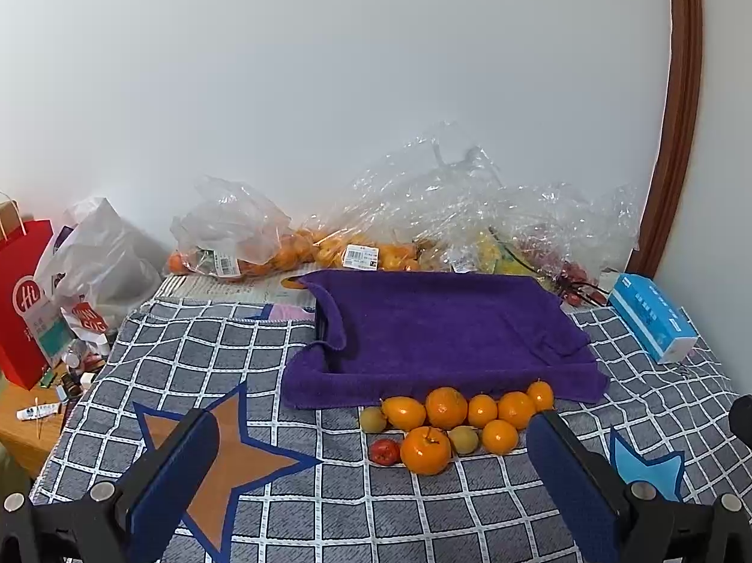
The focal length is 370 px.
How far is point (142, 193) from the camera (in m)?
0.571
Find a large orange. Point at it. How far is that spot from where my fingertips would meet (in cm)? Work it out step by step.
Where the fingertips would meet: pixel (373, 403), depth ≈ 13.1 cm
Large orange: pixel (445, 403), depth ≈ 33.5 cm
Ahead = object depth - fingertip depth = 33.5 - 13.1 = 20.4 cm
Right of the fingertips ≈ 6.7 cm
Down from the fingertips ≈ 5.5 cm
Total distance = √(ahead² + right² + down²) = √(20.4² + 6.7² + 5.5²) = 22.2 cm
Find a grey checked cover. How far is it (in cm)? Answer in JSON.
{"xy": [351, 554], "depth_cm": 22.9}
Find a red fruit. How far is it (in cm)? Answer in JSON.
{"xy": [385, 451], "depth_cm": 30.3}
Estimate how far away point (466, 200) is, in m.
0.573
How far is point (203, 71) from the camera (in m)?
0.471
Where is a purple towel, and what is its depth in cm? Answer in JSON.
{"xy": [401, 333], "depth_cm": 45.9}
